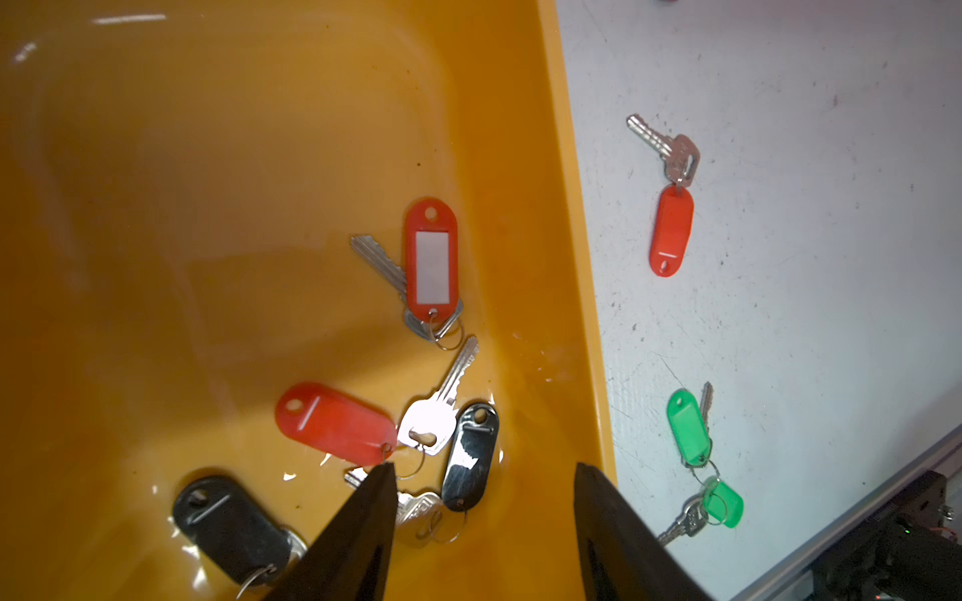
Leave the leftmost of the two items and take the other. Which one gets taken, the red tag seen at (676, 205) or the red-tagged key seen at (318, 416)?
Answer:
the red tag
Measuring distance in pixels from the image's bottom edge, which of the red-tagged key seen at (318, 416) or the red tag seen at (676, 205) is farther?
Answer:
the red tag
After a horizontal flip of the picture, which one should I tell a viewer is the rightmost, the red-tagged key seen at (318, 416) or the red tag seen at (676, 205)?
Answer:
the red-tagged key
